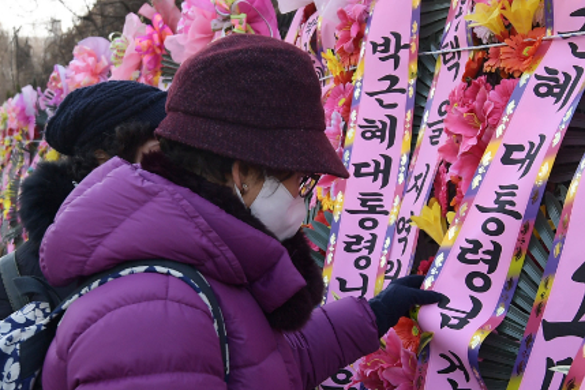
[request] Find which of the white face mask seen at (x=278, y=209) and the black glove seen at (x=400, y=302) lies farther from the camera.
[reply] black glove
[request] please estimate depth for the fur-trimmed hood seen at (x=179, y=236)
(Unit: metres)
[reply] 1.33
[request] how long is the fur-trimmed hood seen at (x=179, y=236)
(Unit: metres)
[reply] 0.32
